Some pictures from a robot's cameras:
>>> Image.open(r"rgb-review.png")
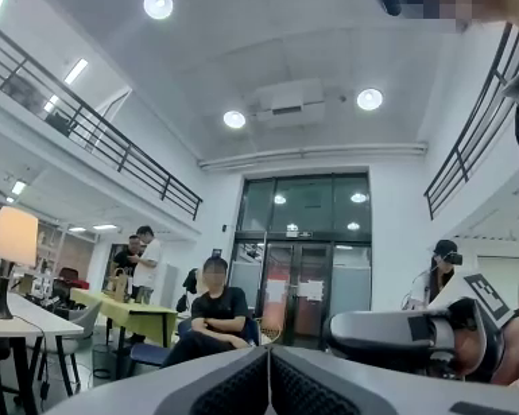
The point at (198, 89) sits 4.74 meters from the camera.
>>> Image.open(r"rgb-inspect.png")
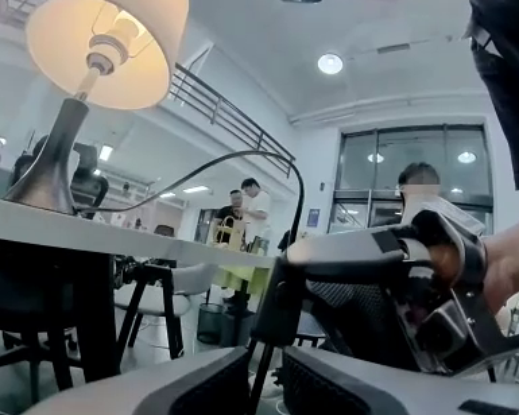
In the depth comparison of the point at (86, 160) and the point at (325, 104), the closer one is the point at (86, 160).
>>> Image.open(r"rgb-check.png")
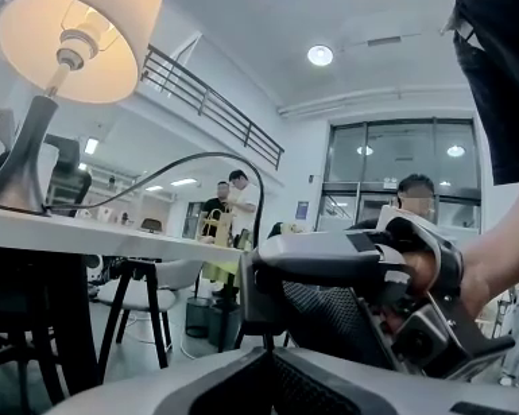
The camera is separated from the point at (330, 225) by 4.64 meters.
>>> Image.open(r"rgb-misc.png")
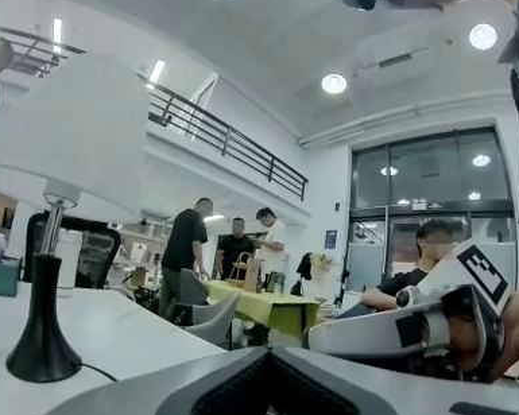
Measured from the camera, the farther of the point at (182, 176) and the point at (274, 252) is the point at (182, 176).
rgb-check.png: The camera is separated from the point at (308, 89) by 5.23 meters.
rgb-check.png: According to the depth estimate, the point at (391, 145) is 4.30 meters from the camera.
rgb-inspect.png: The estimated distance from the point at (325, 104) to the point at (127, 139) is 4.71 meters.
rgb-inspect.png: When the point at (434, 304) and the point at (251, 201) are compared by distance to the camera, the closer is the point at (434, 304).
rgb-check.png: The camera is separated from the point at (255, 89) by 4.99 meters.
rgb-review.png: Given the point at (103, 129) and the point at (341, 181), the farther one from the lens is the point at (341, 181).
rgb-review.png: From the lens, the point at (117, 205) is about 3.81 meters away.
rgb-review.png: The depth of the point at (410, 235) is 3.84 meters.
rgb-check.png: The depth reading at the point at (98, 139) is 3.56 meters.
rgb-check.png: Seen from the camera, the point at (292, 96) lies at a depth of 5.51 meters.
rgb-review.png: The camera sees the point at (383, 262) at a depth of 3.83 meters.
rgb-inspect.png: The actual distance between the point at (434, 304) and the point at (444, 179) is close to 5.03 meters.
